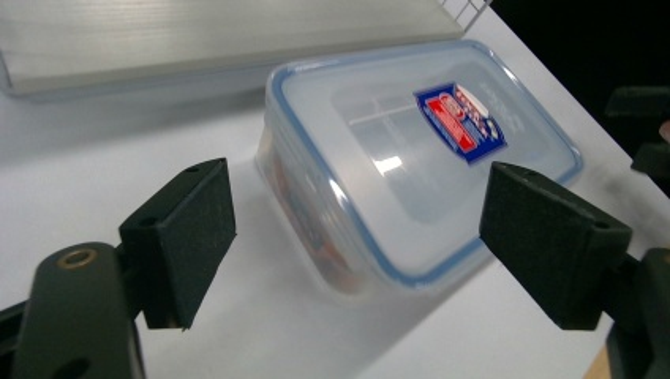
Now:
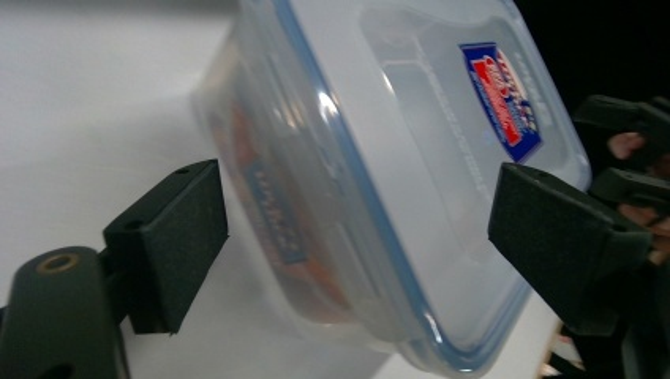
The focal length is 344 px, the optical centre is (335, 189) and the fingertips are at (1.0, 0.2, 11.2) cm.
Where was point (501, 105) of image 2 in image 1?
[456, 125]
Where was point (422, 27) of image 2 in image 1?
[381, 91]
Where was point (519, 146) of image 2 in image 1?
[474, 151]
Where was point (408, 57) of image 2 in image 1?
[368, 114]
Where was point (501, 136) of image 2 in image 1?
[454, 147]
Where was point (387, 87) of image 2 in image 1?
[353, 136]
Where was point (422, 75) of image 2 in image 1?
[380, 122]
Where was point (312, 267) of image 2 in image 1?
[327, 247]
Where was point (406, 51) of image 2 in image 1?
[367, 110]
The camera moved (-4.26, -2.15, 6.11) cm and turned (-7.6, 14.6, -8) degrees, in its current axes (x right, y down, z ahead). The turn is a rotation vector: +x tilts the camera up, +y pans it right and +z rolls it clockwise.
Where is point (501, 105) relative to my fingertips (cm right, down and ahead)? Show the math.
In image 1: (456, 125)
Lens distortion: small
With the camera's turn undone = (456, 125) rotated by (7.6, -14.6, 8) degrees = (377, 93)
Parallax in x = 377 − 501 = -124 px
Pixels from centre = 377 − 335 = 42 px
Depth = (focal length × move right − pixels from centre × move ahead) ÷ parallax = (344 × (-4.26) − 42 × 6.11) ÷ (-124) = (-1465.44 − 256.62) ÷ (-124) = -1722.06 ÷ (-124) = 13.9 cm
Right of the camera = (x − centre x) × depth ÷ focal length = (501 − 335) × 13.9 ÷ 344 = 6.7 cm
Down from the camera = (y − centre y) × depth ÷ focal length = (105 − 189) × 13.9 ÷ 344 = -3.4 cm
Offset = (right, down, depth) − fingertips = (6.7, -3.4, 13.9) − (1.0, 0.2, 11.2) = (5.7, -3.6, 2.7) cm
Would closing now pinch that exact spot? no
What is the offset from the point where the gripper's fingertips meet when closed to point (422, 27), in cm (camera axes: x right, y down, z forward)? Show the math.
In image 1: (381, 91)
Lens distortion: small
With the camera's turn undone = (381, 91) rotated by (7.6, -14.6, 8) degrees = (310, 42)
Parallax in x = 310 − 422 = -112 px
Pixels from centre = 310 − 335 = -25 px
Depth = (focal length × move right − pixels from centre × move ahead) ÷ parallax = (344 × (-4.26) − (-25) × 6.11) ÷ (-112) = (-1465.44 − (-152.75)) ÷ (-112) = -1312.69 ÷ (-112) = 11.7 cm
Right of the camera = (x − centre x) × depth ÷ focal length = (422 − 335) × 11.7 ÷ 344 = 3.0 cm
Down from the camera = (y − centre y) × depth ÷ focal length = (27 − 189) × 11.7 ÷ 344 = -5.5 cm
Offset = (right, down, depth) − fingertips = (3.0, -5.5, 11.7) − (1.0, 0.2, 11.2) = (2.0, -5.7, 0.5) cm
Would closing now pinch that exact spot? no
